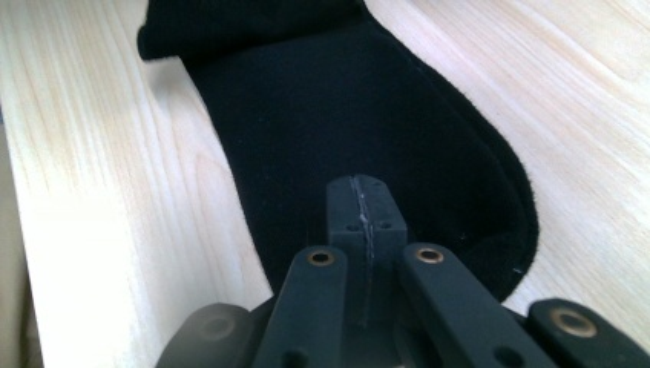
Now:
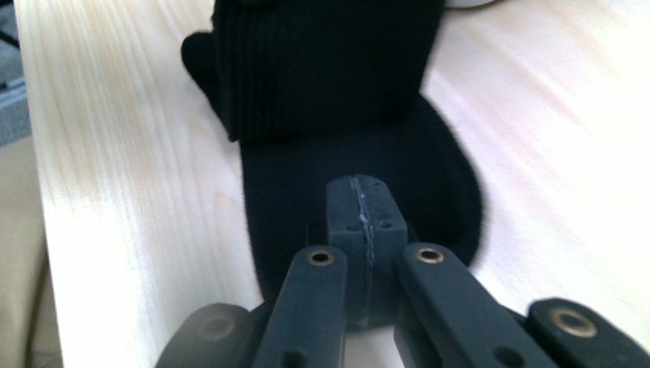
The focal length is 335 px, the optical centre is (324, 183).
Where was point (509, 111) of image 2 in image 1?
[510, 58]
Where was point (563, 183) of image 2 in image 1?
[569, 130]
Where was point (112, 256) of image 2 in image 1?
[89, 225]
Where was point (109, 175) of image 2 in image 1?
[84, 142]
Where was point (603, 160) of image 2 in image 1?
[612, 104]
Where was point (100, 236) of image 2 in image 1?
[75, 206]
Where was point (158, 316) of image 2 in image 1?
[139, 285]
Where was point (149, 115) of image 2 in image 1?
[125, 79]
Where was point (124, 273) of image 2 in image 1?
[102, 242]
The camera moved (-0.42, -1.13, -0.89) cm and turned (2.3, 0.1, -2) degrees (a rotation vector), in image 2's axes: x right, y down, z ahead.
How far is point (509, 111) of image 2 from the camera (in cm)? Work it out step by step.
Match in image 1: (510, 58)
Lens distortion: small
Corrected for the turn = (510, 58) rotated by (-2.3, -0.1, 2) degrees = (511, 80)
Shift in y = 80 - 111 = -31 px
Pixels from centre = 80 - 183 = -103 px
Depth = (focal length * move down - pixels from centre * move ahead) / shift = (335 * (-1.13) - (-103) * (-0.89)) / (-31) = (-378.55 - 91.67) / (-31) = -470.22 / (-31) = 15.2 cm
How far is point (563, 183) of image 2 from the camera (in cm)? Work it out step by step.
Match in image 1: (569, 130)
Lens distortion: small
Corrected for the turn = (569, 130) rotated by (-2.3, -0.1, 2) degrees = (568, 152)
Shift in y = 152 - 183 = -31 px
Pixels from centre = 152 - 183 = -31 px
Depth = (focal length * move down - pixels from centre * move ahead) / shift = (335 * (-1.13) - (-31) * (-0.89)) / (-31) = (-378.55 - 27.59) / (-31) = -406.14 / (-31) = 13.1 cm
